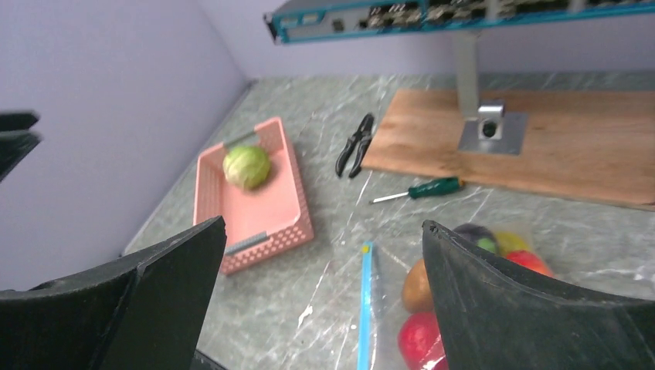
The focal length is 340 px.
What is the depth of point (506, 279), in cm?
8.0
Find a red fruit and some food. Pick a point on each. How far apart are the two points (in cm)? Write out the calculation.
Red fruit: pixel (419, 335), depth ≈ 38.3 cm
Food: pixel (246, 162), depth ≈ 68.7 cm
Offset in the image plane ≈ 35.3 cm
Depth offset = 68.7 − 38.3 = 30.4 cm
Straight-line distance = √(offset in the image plane² + depth offset²) = √(35.3² + 30.4²) = 46.6 cm
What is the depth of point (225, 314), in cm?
58.1
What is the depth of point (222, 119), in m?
1.027
